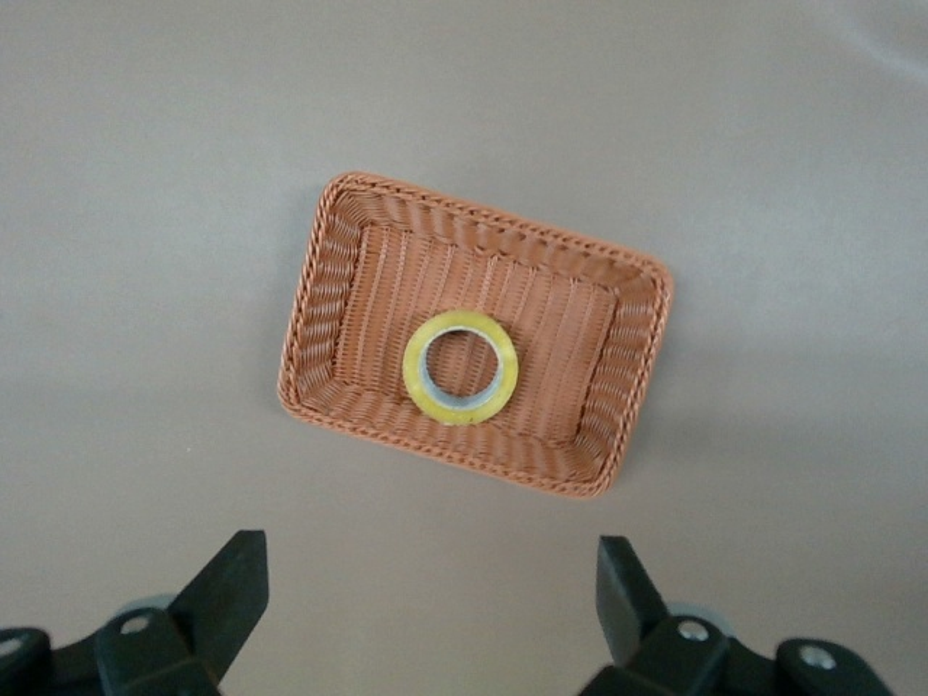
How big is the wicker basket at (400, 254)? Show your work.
Actual size ~ 34.3 cm
Opposite edges: (299, 286), (644, 387)
Size in pixels = sqrt((644 - 299)**2 + (387 - 286)**2) = 359 px
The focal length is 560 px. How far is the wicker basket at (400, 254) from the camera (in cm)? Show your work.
Distance = focal length * actual size / size in pixels = 560 * 34.3 / 359 = 53.5 cm
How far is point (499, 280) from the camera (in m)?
0.589
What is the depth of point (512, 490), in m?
0.621
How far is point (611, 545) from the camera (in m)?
0.142
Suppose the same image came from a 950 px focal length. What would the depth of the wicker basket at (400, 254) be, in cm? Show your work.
Distance = focal length * actual size / size in pixels = 950 * 34.3 / 359 = 90.8 cm
